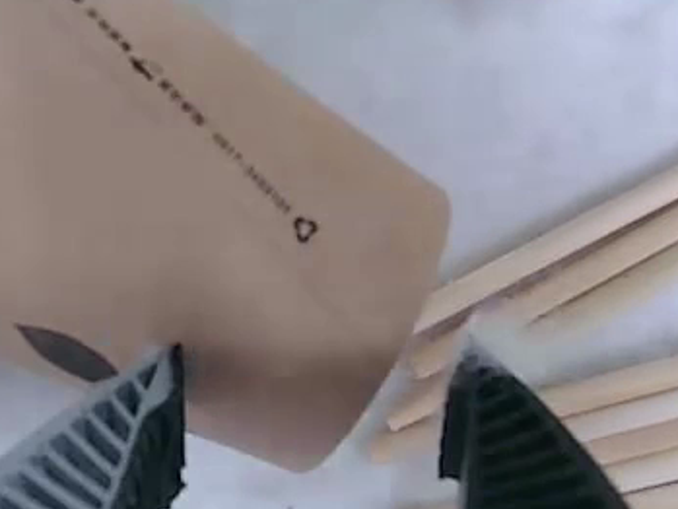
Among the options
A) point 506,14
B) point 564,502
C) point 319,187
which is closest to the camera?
point 564,502

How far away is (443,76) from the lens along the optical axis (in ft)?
0.56

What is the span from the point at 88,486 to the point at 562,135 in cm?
11.4

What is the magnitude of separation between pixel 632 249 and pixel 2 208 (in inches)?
4.56

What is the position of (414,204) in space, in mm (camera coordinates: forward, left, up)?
(133, -11, 7)

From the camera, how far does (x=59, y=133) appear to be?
109mm

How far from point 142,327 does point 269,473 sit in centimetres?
6.7

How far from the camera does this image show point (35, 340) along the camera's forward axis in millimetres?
121

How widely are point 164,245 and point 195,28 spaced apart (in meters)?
0.03

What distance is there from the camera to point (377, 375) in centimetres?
12.6

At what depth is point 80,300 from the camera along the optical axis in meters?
0.12

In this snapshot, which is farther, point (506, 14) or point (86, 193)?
point (506, 14)

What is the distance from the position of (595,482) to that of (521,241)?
0.08 meters

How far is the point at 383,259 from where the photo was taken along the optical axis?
126 millimetres

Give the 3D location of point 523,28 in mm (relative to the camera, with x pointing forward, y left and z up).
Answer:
(171, -35, 43)

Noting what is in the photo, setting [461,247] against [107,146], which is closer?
[107,146]

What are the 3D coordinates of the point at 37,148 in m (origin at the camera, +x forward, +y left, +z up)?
(0.109, 0.039, 0.014)

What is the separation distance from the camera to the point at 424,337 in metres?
0.17

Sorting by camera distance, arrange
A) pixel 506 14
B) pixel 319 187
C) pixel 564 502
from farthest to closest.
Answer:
pixel 506 14
pixel 319 187
pixel 564 502

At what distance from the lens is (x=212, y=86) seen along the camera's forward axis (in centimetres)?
11.9

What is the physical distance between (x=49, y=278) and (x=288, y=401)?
38 mm

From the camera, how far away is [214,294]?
11.9 cm

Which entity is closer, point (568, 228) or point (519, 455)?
point (519, 455)
